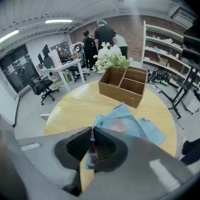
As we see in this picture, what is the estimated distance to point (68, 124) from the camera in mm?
205

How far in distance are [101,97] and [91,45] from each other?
231.0 cm

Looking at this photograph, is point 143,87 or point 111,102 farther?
point 111,102

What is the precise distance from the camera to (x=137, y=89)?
232 millimetres

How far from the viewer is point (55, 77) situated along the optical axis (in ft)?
5.28

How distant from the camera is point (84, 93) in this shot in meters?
0.33

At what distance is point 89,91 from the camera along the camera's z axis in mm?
340

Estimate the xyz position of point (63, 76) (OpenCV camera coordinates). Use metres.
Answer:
(-0.710, -0.457, 0.962)

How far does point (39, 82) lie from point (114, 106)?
1.57 metres

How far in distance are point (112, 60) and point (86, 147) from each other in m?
0.35

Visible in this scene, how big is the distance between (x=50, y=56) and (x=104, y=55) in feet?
3.75

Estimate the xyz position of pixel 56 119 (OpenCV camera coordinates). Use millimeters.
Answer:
(-195, 93, 220)

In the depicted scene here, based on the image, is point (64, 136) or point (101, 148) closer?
point (64, 136)

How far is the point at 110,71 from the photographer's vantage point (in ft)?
0.99

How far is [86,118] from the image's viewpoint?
225 millimetres

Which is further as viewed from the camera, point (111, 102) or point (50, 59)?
point (50, 59)

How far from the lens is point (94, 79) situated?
6.186 feet
